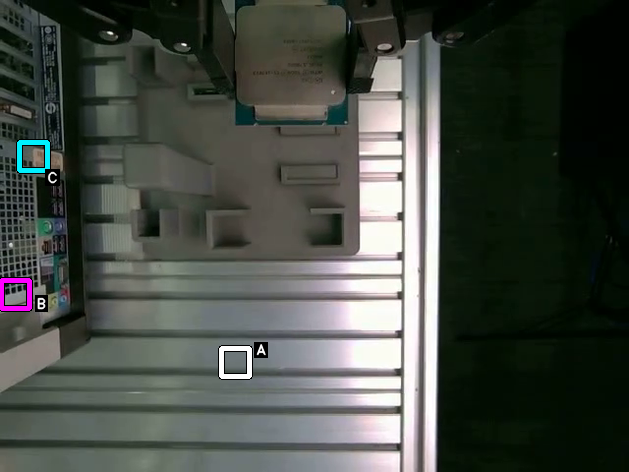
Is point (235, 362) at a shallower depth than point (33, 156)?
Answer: No.
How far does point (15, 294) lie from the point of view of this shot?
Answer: 12.5 inches.
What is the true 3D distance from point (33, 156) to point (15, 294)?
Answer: 4.7 inches.
